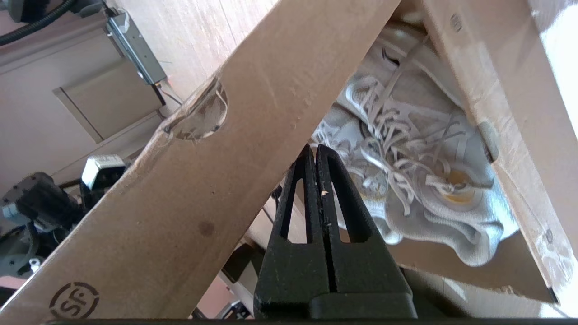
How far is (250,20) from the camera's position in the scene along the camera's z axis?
1.494ft

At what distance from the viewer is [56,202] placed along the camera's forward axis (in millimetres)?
420

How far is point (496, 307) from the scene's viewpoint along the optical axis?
46.0 cm

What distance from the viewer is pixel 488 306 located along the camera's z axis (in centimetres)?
47.1

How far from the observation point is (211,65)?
633 mm

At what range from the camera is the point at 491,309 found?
46.9cm

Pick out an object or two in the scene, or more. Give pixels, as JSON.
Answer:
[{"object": "shoes", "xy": [406, 181]}]
